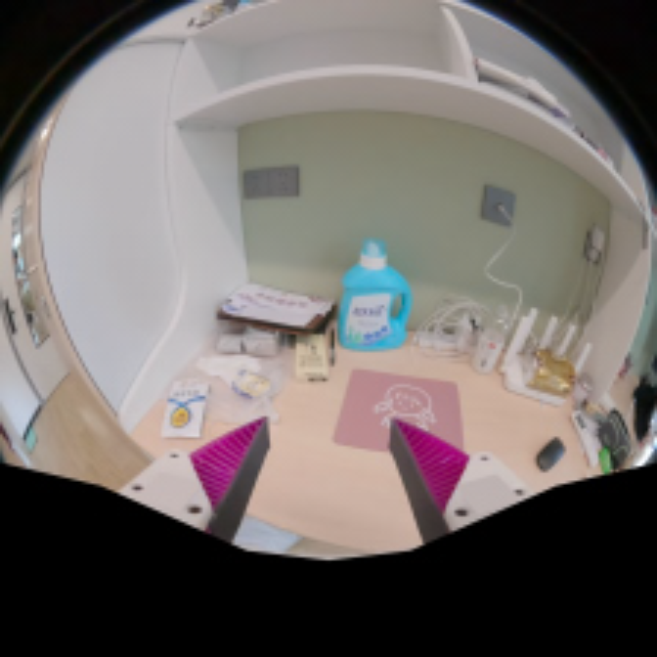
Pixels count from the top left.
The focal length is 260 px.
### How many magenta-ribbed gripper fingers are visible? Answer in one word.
Two

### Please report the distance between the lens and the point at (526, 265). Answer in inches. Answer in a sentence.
From where the picture was taken, the point at (526, 265) is about 20.5 inches away.

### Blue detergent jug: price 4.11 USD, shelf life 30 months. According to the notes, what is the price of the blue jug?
The blue jug's price is 4.11 USD.

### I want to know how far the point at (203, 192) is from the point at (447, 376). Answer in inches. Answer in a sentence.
Going straight from the point at (203, 192) to the point at (447, 376) covers 29.9 inches.

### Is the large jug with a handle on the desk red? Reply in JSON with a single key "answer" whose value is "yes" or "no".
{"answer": "no"}

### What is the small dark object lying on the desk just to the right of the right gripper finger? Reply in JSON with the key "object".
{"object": "computer mouse"}

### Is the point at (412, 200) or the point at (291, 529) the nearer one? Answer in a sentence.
In the depth comparison of the point at (412, 200) and the point at (291, 529), the closer one is the point at (291, 529).

